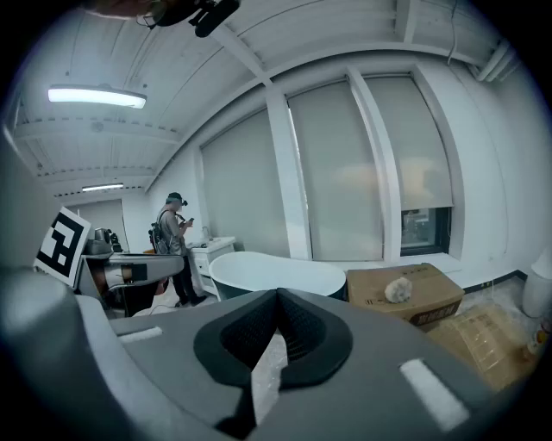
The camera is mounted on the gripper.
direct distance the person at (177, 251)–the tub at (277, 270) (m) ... 1.28
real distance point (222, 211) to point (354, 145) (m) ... 2.07
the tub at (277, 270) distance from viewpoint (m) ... 1.49
